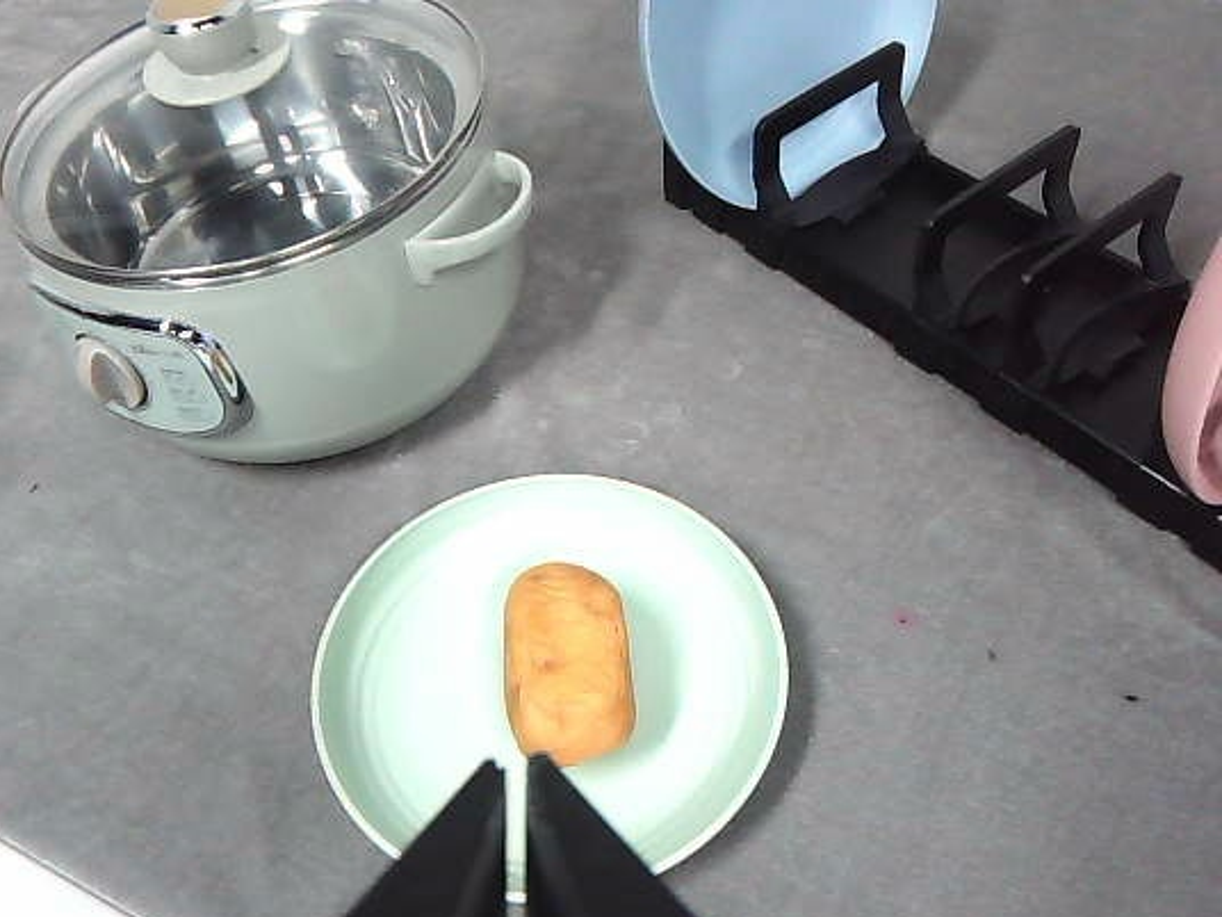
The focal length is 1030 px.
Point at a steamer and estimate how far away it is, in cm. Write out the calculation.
Location: (277, 254)
Edges: (19, 232), (523, 232)
Size in pixels = 523 - 19 = 504 px
Actual size ≈ 23.0 cm
Distance from the camera = focal length · actual size / size in pixels = 1030 · 23.0 / 504 = 47.0 cm
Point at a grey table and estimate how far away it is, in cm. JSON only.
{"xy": [39, 573], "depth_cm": 52.9}
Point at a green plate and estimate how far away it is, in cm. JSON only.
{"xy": [413, 687], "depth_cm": 45.4}
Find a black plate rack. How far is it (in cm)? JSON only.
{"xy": [1040, 320], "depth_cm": 51.1}
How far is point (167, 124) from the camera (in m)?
0.550
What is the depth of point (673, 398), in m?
0.541
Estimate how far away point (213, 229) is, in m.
0.569
